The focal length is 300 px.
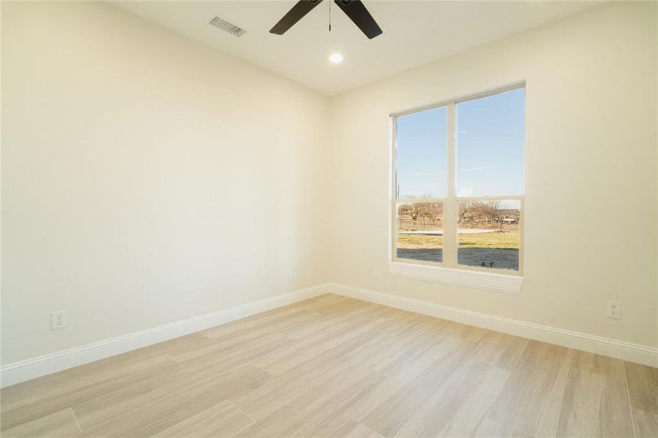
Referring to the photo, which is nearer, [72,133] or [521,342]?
[72,133]

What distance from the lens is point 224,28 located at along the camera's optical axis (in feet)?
9.05

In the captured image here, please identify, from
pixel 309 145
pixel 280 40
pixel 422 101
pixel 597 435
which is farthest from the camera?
pixel 309 145

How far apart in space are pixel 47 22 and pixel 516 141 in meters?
4.06

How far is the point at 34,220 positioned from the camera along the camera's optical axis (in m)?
2.09

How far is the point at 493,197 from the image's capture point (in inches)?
122

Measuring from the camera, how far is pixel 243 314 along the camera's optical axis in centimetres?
330

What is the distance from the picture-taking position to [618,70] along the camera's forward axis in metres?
2.39

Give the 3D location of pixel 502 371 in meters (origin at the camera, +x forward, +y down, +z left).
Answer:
(2.19, 1.12, -1.28)

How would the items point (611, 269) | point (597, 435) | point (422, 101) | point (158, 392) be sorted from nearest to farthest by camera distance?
1. point (597, 435)
2. point (158, 392)
3. point (611, 269)
4. point (422, 101)

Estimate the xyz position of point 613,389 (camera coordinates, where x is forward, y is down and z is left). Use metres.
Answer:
(1.96, 1.12, -1.87)

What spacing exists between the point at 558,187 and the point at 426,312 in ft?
5.96

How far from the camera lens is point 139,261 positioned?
258 cm

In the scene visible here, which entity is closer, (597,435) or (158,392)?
(597,435)

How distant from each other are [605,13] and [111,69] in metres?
4.06

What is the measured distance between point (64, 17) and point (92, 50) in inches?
9.4

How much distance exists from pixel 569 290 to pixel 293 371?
8.02ft

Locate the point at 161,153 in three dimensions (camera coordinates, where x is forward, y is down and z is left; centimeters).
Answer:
(271, -60, 153)

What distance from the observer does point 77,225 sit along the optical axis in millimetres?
2271

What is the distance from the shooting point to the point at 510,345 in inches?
103

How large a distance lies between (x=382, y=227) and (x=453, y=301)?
3.96 feet

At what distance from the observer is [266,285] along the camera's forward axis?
3.56 m

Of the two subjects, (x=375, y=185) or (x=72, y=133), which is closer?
(x=72, y=133)
